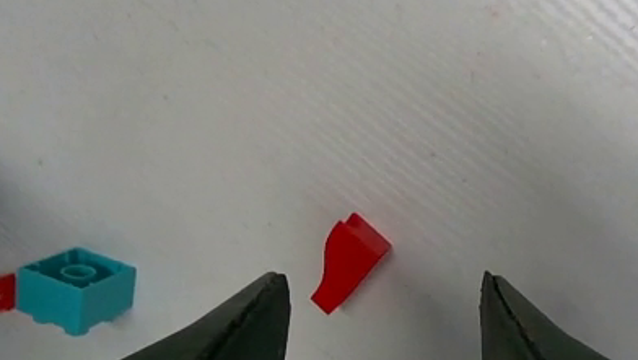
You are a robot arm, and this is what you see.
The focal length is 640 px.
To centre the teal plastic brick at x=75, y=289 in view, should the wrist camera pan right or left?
left
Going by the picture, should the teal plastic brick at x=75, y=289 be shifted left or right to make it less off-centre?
right
